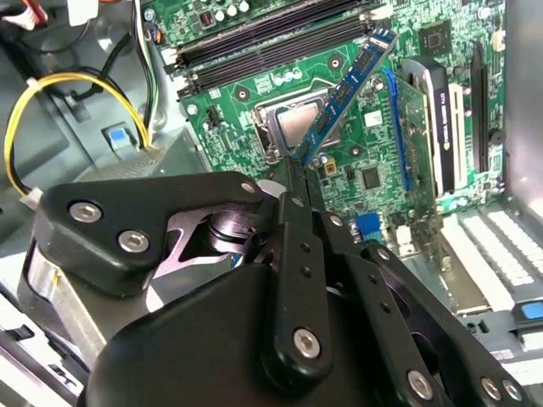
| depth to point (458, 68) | 24.6 cm |
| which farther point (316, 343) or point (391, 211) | point (391, 211) |
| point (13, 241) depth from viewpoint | 19.2 cm |
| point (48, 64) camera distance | 26.8 cm |
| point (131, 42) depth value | 25.8 cm |
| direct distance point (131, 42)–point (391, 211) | 26.6 cm |
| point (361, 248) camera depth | 12.4 cm |
